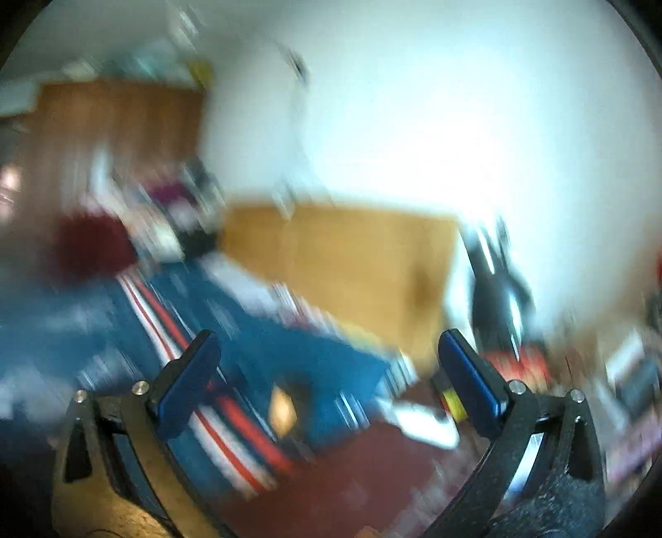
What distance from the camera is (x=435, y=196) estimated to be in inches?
31.00

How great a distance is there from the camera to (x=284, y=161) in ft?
4.135

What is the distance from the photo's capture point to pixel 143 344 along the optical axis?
20.56 inches

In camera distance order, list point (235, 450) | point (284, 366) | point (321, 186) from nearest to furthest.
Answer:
point (235, 450)
point (284, 366)
point (321, 186)

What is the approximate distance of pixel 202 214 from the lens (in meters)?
1.506

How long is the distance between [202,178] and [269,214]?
2.645 feet

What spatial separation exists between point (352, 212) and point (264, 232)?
55.4 cm

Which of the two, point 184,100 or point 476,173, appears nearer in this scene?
point 476,173

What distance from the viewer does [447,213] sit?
2.370ft

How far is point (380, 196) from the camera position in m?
0.922

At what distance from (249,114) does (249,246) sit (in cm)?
93.0

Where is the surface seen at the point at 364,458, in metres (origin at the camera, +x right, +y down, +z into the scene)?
(0.072, 0.376, 0.371)

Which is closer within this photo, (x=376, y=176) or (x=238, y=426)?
(x=238, y=426)

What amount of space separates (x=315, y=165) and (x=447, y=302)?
827mm

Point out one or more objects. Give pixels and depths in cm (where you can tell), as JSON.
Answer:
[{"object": "dark red table", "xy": [364, 468], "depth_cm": 34.9}, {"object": "darker wooden cupboard", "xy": [116, 133]}]

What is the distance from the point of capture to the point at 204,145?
1.861 m

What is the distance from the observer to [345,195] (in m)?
1.031

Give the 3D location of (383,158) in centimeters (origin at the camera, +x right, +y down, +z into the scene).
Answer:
(21.7, -39.6, 90.1)
